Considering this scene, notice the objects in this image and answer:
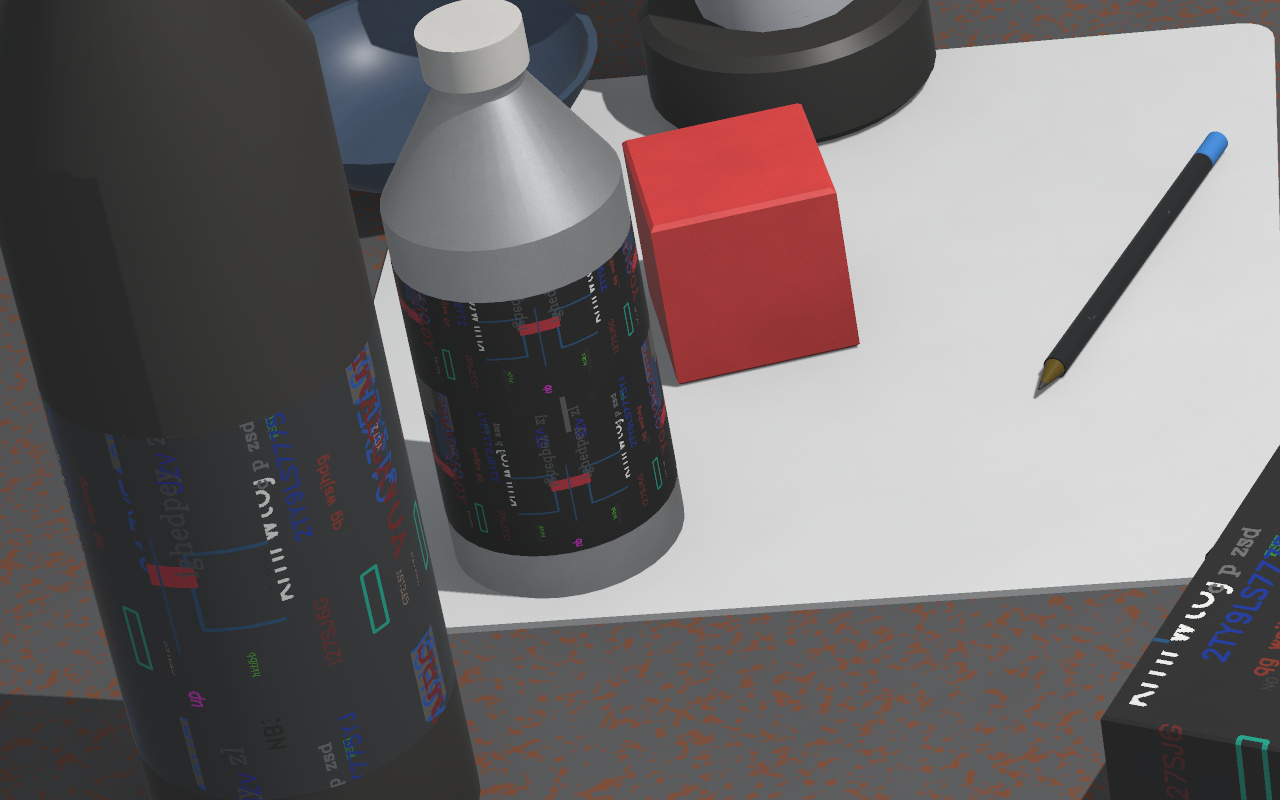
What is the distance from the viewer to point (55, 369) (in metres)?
1.148

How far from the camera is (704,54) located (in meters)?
1.510

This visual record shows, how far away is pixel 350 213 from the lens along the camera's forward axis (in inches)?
45.57

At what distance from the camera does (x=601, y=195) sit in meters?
1.274

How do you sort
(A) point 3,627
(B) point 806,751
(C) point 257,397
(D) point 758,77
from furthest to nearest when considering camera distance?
1. (D) point 758,77
2. (A) point 3,627
3. (B) point 806,751
4. (C) point 257,397

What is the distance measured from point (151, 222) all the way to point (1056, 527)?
1.065 ft

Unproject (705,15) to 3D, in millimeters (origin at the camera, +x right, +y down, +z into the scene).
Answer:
(22, -127, 1528)

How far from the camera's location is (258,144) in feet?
3.646

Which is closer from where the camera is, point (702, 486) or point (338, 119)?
point (702, 486)

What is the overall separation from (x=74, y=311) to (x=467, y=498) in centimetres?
21.5

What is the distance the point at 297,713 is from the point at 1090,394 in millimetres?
298

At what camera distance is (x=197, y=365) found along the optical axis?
1131 millimetres

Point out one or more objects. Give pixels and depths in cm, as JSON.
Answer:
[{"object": "cube", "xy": [741, 243], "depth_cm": 138.6}]

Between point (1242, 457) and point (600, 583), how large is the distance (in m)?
0.189

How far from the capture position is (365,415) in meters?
1.168

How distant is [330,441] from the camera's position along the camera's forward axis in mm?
1159

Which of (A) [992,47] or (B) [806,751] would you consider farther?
(A) [992,47]

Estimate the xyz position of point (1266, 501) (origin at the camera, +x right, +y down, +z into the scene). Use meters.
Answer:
(0.160, 0.026, 1.182)
